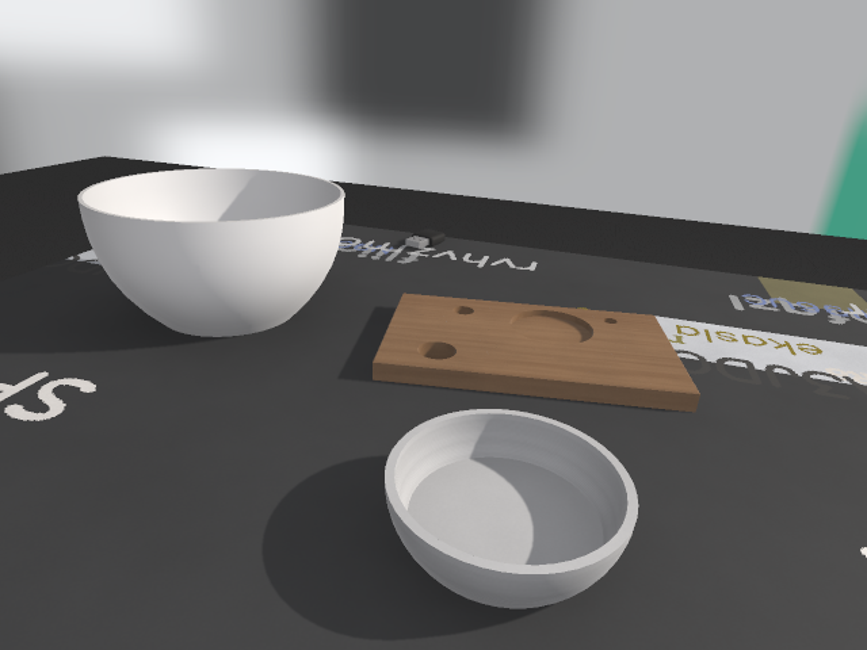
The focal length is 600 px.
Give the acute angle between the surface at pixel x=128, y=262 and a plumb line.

11 degrees

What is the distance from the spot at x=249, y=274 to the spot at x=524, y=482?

14 centimeters

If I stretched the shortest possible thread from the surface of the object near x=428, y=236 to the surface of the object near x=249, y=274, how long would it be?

10 centimeters

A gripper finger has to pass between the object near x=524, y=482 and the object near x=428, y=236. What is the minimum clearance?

24 centimeters

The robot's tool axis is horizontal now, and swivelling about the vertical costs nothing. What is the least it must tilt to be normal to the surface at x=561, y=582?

8 degrees

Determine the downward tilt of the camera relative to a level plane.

24 degrees

